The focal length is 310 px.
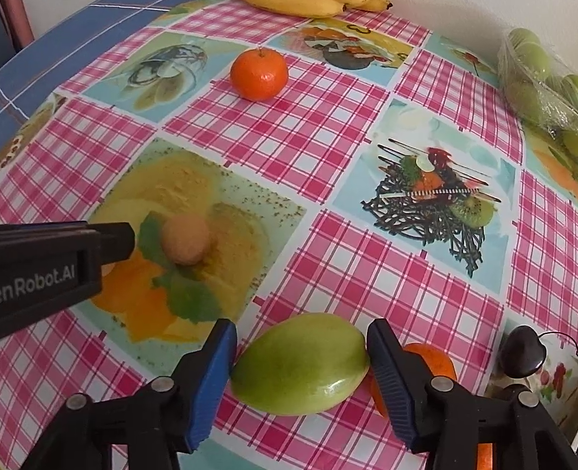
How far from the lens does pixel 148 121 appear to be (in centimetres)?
19.2

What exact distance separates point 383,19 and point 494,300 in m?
0.342

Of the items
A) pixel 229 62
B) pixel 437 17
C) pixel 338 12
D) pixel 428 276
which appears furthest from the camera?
pixel 437 17

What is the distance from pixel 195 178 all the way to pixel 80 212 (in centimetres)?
7.9

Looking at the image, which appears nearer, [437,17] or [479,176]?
[479,176]

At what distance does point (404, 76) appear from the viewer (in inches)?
8.99

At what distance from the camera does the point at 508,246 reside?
0.525 ft

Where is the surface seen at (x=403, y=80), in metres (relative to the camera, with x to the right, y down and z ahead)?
(0.096, -0.132, 0.224)

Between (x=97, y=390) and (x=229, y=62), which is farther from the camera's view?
(x=229, y=62)

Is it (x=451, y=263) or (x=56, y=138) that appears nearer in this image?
(x=451, y=263)

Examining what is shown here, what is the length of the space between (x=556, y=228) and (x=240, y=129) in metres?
0.245

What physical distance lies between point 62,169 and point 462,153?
0.291 meters

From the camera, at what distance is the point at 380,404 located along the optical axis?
10.6 cm

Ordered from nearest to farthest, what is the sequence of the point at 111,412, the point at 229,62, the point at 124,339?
the point at 111,412 → the point at 124,339 → the point at 229,62

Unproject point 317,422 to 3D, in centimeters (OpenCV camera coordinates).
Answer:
(1.2, 8.2, 11.6)

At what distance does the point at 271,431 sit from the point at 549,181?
0.276 m

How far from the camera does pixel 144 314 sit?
13.5cm

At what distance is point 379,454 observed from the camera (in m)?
0.109

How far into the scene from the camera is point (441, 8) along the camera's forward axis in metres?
0.272

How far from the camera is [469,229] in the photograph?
0.539ft

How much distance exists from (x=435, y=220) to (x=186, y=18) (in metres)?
0.334

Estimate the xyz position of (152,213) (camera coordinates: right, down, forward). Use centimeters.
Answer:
(-7.6, -1.3, 16.0)

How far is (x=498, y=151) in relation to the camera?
19.5 centimetres
